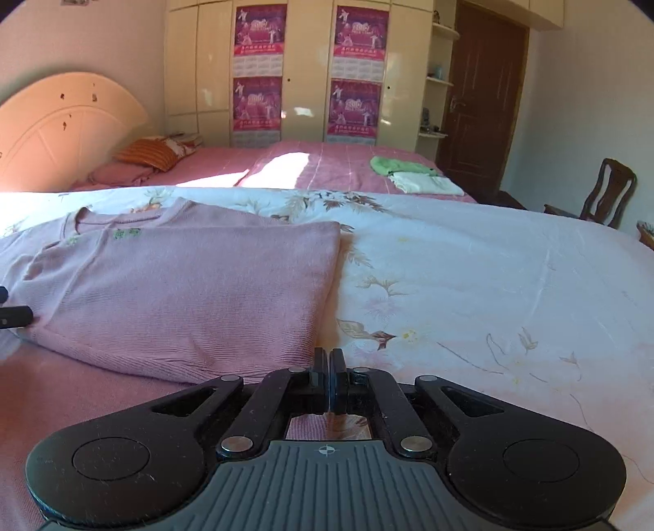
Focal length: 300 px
[INFO] the green cloth z-depth: 1354 millimeters.
[INFO] pink sweater pixel: [184, 286]
[INFO] measured depth of the cream wardrobe at [204, 61]: 1757 millimeters.
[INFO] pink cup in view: 0.
[INFO] depth reading for the point at [415, 100]: 2032 millimeters.
[INFO] floral sheet (x, y): [491, 278]
